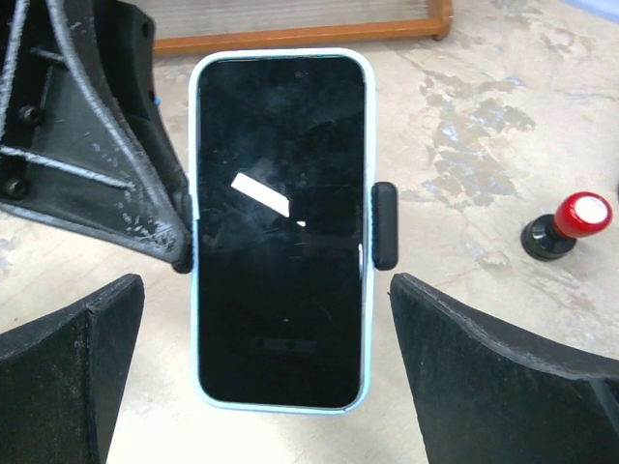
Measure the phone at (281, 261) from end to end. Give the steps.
True size: about 15.2 cm
Endpoints: (281, 49), (281, 411)
Apparent size = 411 - 49 = 362 px
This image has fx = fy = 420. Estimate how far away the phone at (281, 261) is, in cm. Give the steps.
Depth = focal length * true size / apparent size = 420 * 15.2 / 362 = 17.6 cm
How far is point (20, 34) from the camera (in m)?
0.153
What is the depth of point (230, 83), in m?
0.175
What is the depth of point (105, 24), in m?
0.180
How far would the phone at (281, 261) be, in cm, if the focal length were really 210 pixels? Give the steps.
Depth = focal length * true size / apparent size = 210 * 15.2 / 362 = 8.8 cm
